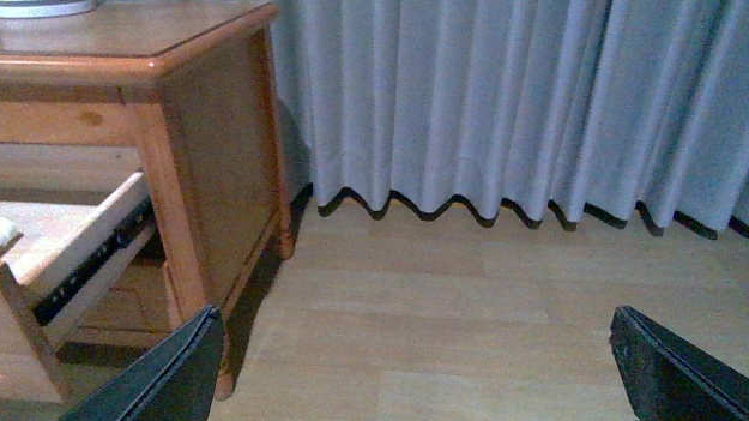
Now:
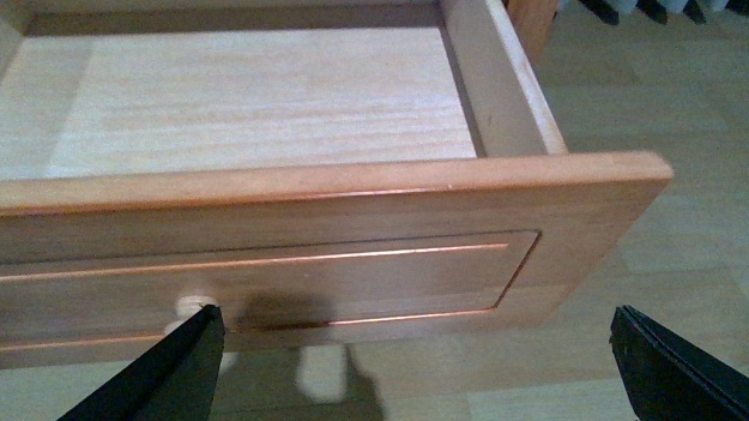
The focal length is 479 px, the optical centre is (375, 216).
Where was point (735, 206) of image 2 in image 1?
out of view
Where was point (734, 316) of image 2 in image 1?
out of view
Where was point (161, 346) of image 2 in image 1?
on the gripper
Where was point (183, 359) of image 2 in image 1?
on the gripper
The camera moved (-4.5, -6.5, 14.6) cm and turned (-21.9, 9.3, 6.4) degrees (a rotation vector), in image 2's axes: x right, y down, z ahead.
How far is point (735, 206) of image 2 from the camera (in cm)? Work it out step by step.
In image 1: out of view, so can't triangulate
Estimated depth ~ 71.4 cm
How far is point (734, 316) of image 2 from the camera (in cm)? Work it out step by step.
In image 1: out of view, so can't triangulate
Estimated depth ~ 61.4 cm
